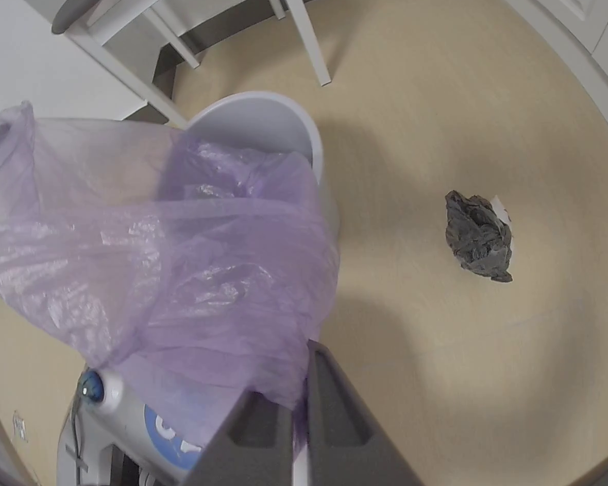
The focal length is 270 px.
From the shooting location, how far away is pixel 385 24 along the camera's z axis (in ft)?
1.77

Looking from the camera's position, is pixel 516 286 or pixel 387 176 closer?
pixel 516 286

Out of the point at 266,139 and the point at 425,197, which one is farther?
the point at 425,197

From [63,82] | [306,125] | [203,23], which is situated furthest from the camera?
[203,23]

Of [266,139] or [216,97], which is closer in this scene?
[266,139]

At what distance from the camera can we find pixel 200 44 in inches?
28.26

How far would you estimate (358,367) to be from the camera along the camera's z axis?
1.387 feet

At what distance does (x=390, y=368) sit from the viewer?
0.41 meters

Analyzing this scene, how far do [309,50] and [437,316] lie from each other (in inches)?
21.65

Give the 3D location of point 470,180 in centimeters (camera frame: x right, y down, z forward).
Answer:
(29.7, -10.4, 42.1)

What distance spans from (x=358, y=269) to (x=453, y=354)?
8.25 inches

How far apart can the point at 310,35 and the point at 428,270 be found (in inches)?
19.05

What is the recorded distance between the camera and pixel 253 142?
0.39 metres

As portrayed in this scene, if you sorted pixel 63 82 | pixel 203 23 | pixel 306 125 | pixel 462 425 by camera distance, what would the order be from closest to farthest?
pixel 306 125 → pixel 462 425 → pixel 63 82 → pixel 203 23

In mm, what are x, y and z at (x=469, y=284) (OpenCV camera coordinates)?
(268, 72, 395)

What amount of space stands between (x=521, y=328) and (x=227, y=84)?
34.42 inches

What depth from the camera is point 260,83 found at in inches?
24.35

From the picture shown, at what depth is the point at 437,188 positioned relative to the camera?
1.440 ft

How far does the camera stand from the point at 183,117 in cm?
51.8

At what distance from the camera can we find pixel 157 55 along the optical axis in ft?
2.24

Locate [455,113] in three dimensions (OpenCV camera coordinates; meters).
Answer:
(0.306, -0.249, 0.449)

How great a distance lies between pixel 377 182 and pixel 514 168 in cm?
26.1

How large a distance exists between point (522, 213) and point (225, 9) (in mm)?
953
